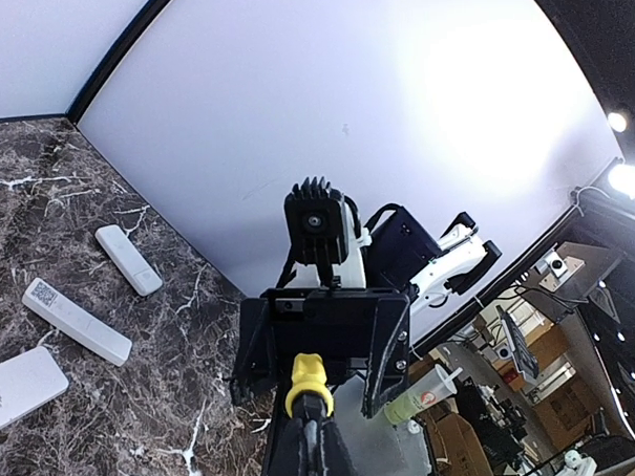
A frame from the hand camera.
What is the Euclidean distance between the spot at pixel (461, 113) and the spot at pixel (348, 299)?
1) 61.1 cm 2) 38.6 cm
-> 1) 61.1 cm
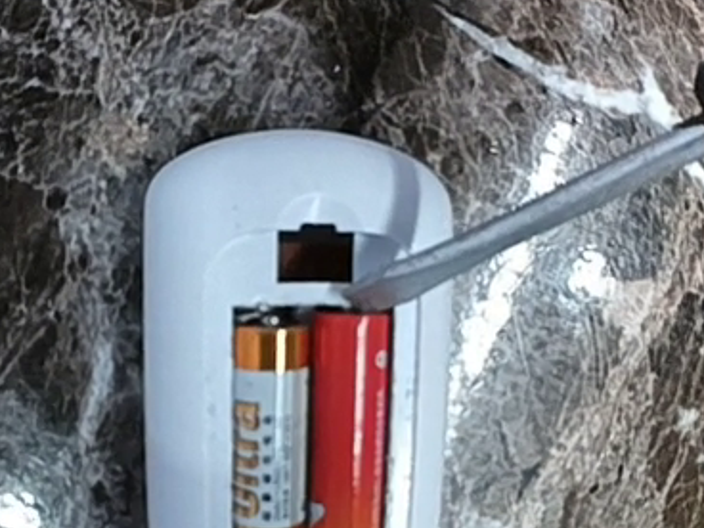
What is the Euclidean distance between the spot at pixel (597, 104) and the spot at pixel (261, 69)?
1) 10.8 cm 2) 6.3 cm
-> 2) 6.3 cm
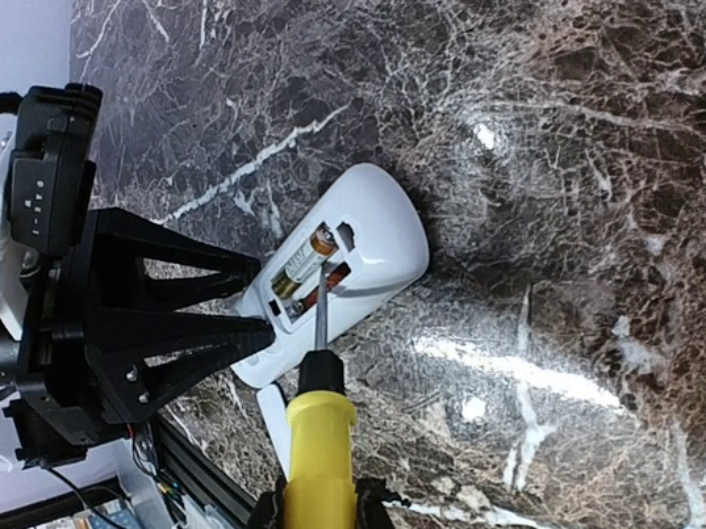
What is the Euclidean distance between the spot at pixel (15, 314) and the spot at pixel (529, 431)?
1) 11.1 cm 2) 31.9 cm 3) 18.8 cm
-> 3) 18.8 cm
